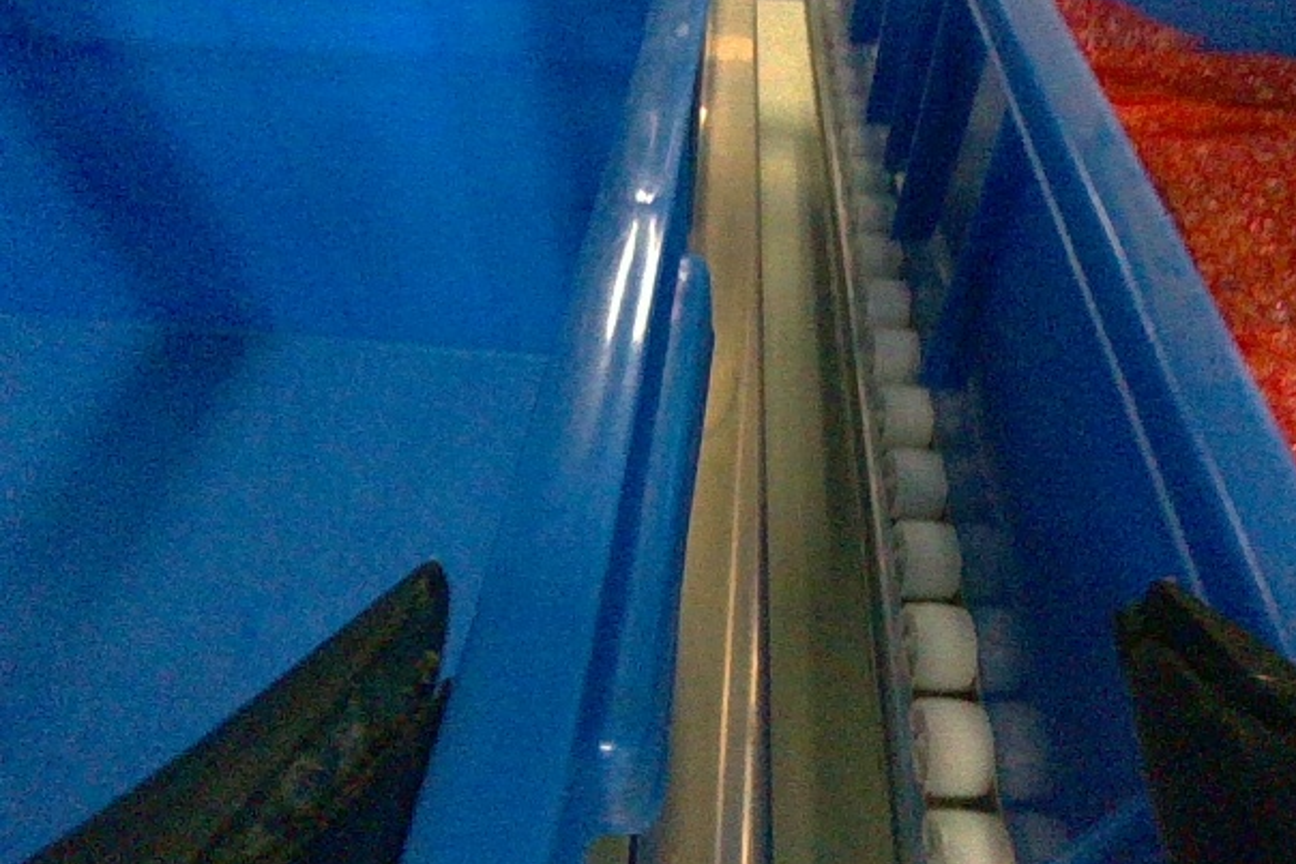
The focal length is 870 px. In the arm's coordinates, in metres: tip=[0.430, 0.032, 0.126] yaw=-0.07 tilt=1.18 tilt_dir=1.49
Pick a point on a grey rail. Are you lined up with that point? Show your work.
Grey rail: pixel (741, 397)
Spot straight below the gripper: (711, 844)
Offset right in the image: about 0.010 m
Offset up in the image: about 0.156 m
Image right, in the arm's axes = (cos(yaw), sin(yaw)) = (cos(-0.07), sin(-0.07)) = (0.998, -0.070)
Image up, in the arm's axes = (-sin(yaw), cos(yaw)) = (0.070, 0.998)
Move = offset right * image right + offset up * image up = 0.010 * (0.998, -0.070) + 0.156 * (0.070, 0.998) = (0.021, 0.155) m
New position = tip + move = (0.430, 0.032) + (0.021, 0.155) = (0.451, 0.187) m
Distance to move = sqrt(0.021^2 + 0.155^2) = 0.156 m
Lined up (within 0.02 m)? 0.156 >= 0.02, so no
